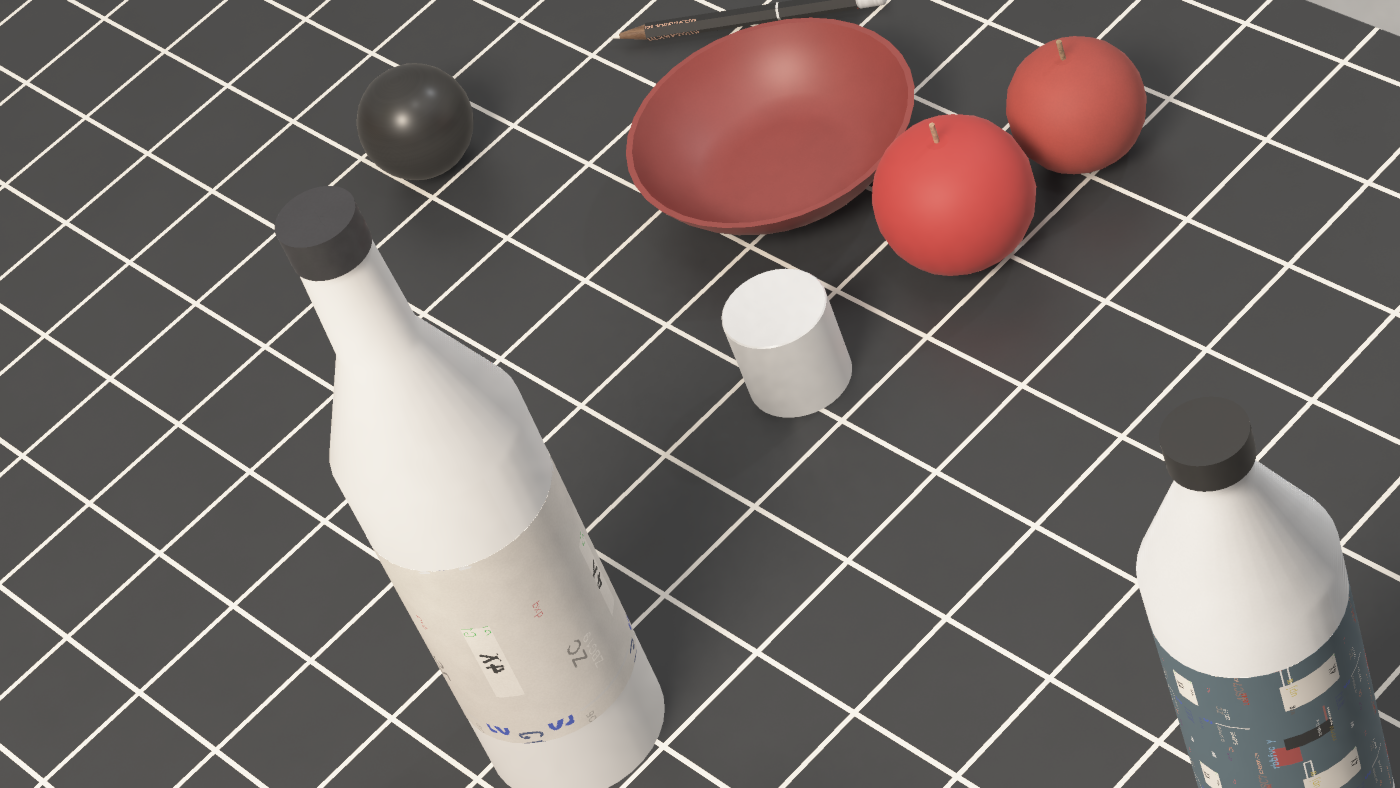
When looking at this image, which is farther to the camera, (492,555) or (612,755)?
(612,755)

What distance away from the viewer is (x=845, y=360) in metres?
1.441

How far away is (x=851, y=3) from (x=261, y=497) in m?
0.378

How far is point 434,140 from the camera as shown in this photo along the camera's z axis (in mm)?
1583

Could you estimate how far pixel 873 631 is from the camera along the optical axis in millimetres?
1349

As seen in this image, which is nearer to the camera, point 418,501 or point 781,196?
point 418,501

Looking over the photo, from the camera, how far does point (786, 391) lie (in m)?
1.429

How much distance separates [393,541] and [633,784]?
172 millimetres

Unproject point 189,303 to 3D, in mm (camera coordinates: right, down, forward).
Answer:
(-249, -44, 1607)

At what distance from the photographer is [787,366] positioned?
4.650 feet

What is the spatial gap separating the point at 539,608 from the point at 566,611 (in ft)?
0.048

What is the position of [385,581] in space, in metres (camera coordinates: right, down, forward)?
(-0.138, 0.082, 1.445)

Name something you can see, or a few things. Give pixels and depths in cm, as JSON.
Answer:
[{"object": "cylinder", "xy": [787, 342], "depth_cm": 140.8}]

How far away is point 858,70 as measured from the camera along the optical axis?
5.101 feet

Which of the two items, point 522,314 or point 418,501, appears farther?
point 522,314

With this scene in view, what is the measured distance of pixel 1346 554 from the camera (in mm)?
1307

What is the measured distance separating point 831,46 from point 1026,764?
422mm

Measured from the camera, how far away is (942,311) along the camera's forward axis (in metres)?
1.460
